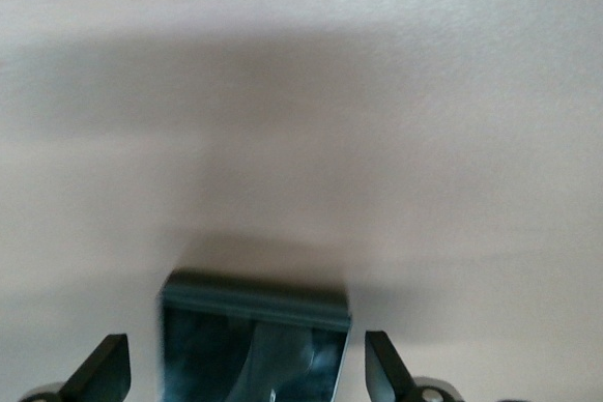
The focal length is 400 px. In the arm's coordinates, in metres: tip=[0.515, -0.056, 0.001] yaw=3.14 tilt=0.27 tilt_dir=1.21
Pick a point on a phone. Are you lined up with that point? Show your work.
Phone: pixel (252, 368)
Spot straight below the gripper: (247, 339)
Error right in the picture: about 0.004 m
Error up in the picture: about -0.003 m
Picture right, in the arm's axes = (cos(yaw), sin(yaw)) = (cos(3.14), sin(3.14)) = (-1.000, 0.002)
Picture up, in the arm's axes = (-sin(yaw), cos(yaw)) = (-0.002, -1.000)
Move = error right * picture right + error up * picture up = 0.004 * (-1.000, 0.002) + (-0.003) * (-0.002, -1.000) = (-0.004, 0.003) m
Target = tip + move = (0.515, -0.056) + (-0.004, 0.003) = (0.511, -0.053) m
Length of the move = sqrt((-0.004)^2 + 0.003^2) = 0.005 m
Lined up (within 0.02 m)? 0.005 < 0.02, so yes
